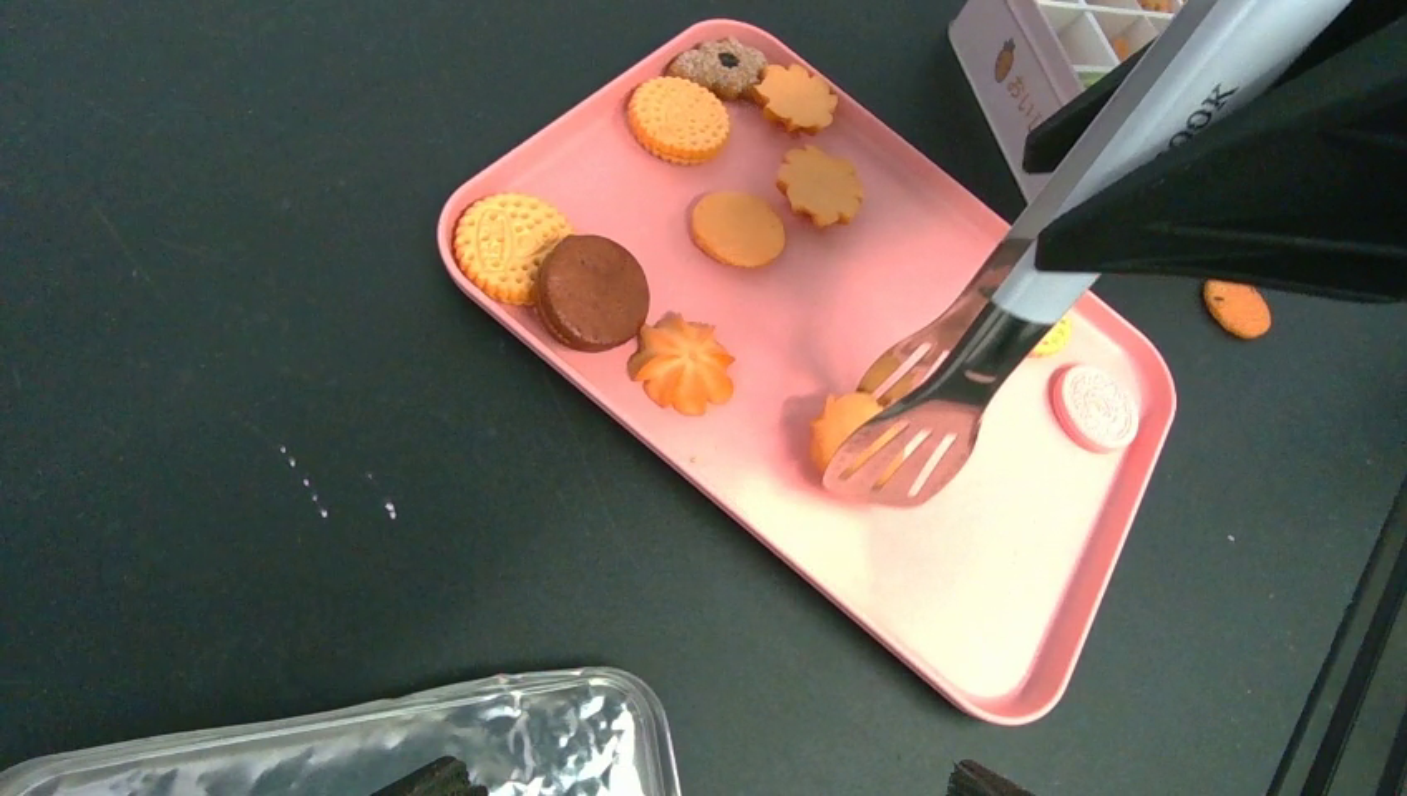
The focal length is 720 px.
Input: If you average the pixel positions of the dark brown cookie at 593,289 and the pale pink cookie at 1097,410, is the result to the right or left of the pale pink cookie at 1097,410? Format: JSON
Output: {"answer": "left"}
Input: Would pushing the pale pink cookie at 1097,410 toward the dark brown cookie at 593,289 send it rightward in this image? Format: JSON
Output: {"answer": "no"}
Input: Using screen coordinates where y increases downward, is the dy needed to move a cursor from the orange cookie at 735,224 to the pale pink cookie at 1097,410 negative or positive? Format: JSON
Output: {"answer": "positive"}
